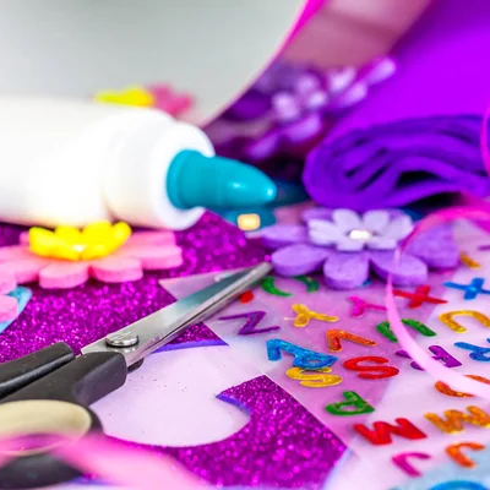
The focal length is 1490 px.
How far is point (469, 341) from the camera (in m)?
0.358
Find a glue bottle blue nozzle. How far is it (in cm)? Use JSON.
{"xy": [216, 183], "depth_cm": 41.3}
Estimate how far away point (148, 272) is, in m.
0.409
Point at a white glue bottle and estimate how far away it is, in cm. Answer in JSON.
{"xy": [21, 161], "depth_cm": 43.1}
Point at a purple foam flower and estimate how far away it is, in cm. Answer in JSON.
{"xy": [359, 248], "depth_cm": 40.9}
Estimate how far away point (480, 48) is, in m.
0.471
